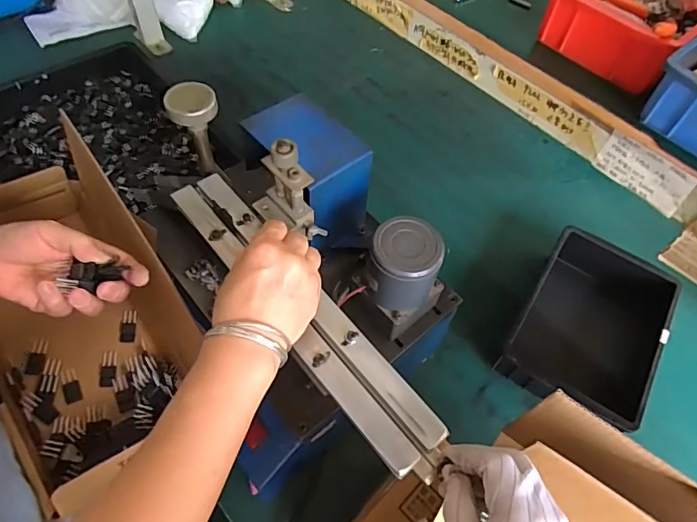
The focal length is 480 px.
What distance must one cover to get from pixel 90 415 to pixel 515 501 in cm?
44.5

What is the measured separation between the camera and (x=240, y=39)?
1.263 m

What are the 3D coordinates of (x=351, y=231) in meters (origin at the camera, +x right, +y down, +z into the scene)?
(0.005, -0.040, 0.639)

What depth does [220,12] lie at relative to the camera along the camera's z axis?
1.295 meters

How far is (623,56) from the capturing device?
1.380 feet

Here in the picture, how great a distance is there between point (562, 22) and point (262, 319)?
39.9 cm

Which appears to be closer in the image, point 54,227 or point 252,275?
point 252,275

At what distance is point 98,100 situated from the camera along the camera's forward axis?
3.410 feet

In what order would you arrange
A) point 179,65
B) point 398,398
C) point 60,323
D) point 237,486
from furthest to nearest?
point 179,65 → point 237,486 → point 60,323 → point 398,398

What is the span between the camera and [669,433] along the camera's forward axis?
2.295 feet

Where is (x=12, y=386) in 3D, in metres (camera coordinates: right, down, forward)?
(-0.350, 0.131, 0.516)

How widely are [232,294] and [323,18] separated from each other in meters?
1.186

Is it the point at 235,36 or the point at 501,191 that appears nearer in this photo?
the point at 501,191

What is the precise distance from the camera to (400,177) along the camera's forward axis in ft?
3.180

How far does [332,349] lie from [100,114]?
2.859 feet

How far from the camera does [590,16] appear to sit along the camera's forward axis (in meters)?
0.425

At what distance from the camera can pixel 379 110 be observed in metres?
1.099

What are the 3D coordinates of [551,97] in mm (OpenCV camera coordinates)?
(201, -163, 463)

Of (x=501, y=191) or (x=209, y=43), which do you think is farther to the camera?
(x=209, y=43)

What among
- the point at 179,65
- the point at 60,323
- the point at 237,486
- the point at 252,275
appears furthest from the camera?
the point at 179,65

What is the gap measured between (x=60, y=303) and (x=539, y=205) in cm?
87.1

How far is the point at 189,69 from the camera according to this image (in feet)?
3.718

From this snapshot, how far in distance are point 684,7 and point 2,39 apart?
1.480 m
